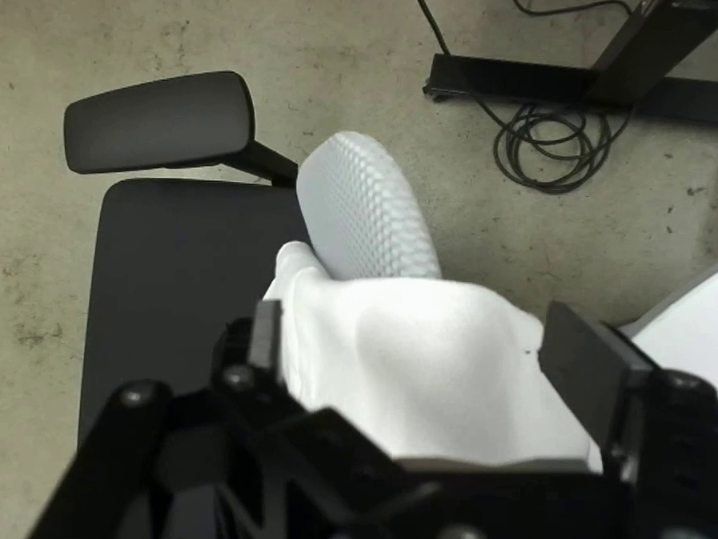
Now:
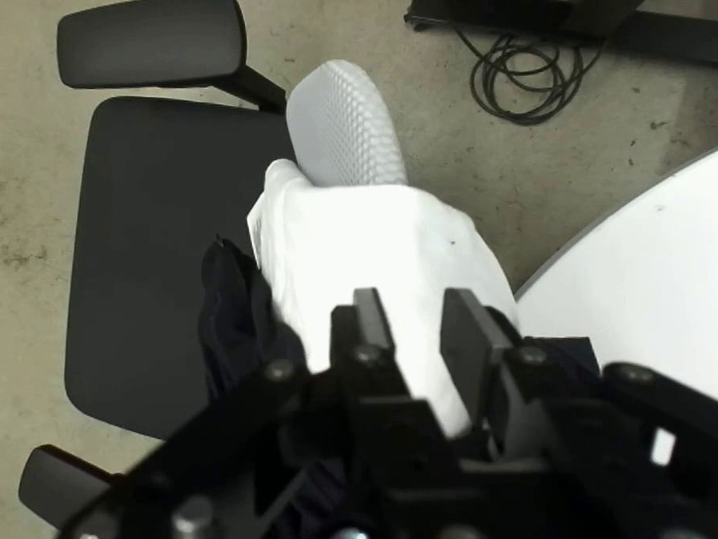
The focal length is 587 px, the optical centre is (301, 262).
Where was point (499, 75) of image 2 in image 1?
[524, 144]
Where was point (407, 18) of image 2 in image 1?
[425, 89]
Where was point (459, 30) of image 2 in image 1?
[480, 101]
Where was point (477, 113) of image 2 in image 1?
[502, 182]
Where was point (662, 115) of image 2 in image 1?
[699, 181]
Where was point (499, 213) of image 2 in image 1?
[531, 285]
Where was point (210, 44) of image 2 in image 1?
[217, 123]
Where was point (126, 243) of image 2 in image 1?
[137, 326]
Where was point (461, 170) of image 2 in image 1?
[488, 240]
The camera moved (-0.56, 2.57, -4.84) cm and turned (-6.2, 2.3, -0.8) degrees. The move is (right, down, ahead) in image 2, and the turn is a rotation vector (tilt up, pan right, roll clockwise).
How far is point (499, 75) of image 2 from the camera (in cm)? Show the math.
Match in image 1: (524, 144)
Lens distortion: small
Without the rotation = (524, 144) rotated by (6.2, -2.3, 0.8) degrees = (505, 81)
Shift in x = 505 - 499 = 6 px, too small to triangulate
Depth by eye ≈ 119.2 cm
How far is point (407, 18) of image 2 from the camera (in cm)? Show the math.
Match in image 1: (425, 89)
Lens distortion: small
Without the rotation = (425, 89) rotated by (6.2, -2.3, 0.8) degrees = (408, 21)
Shift in y = 21 - 18 = 3 px, too small to triangulate
Depth by eye ≈ 118.9 cm
